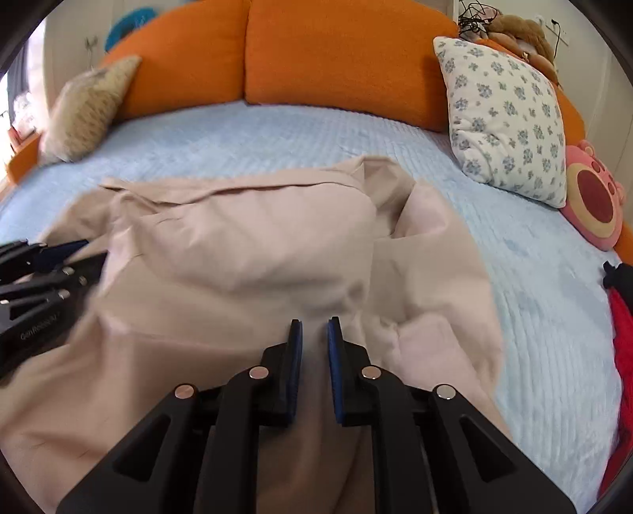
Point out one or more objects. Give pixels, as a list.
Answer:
- red cloth (621, 356)
- pink round plush cushion (594, 198)

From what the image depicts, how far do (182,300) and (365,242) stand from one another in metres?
0.106

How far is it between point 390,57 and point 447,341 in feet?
2.261

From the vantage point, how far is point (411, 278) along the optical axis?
0.487 feet

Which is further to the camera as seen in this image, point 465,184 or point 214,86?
point 214,86

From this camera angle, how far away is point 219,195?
0.519 feet

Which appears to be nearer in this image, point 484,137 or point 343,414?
point 343,414

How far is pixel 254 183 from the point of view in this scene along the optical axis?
0.162 metres

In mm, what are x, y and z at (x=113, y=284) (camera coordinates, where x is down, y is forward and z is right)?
(13, 102, -115)

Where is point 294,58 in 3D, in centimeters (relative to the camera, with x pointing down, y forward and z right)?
(-54.6, 48.6, -5.8)

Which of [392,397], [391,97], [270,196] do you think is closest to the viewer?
[392,397]

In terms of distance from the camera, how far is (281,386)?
7.1 centimetres

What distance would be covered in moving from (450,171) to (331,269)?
450mm

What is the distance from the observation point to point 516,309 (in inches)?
7.42

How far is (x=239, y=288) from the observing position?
0.117 meters

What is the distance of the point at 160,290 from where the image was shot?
0.107 m

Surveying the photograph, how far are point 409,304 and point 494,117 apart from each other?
0.535 m

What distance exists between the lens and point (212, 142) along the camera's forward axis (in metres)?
0.404
